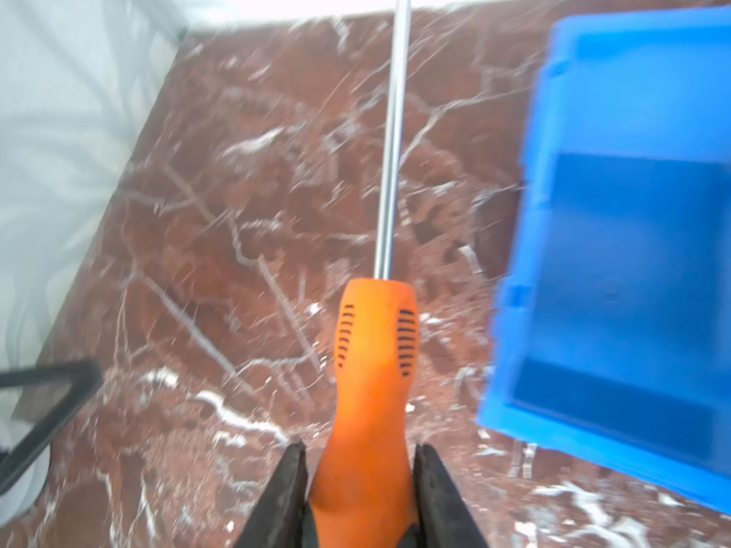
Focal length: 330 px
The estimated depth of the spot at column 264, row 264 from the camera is 363 mm.
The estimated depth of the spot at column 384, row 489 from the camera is 75 mm.
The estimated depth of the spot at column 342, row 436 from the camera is 80 mm.
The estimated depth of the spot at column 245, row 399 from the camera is 325 mm.
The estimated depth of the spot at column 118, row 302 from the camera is 411 mm.
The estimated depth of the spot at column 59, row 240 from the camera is 488 mm.
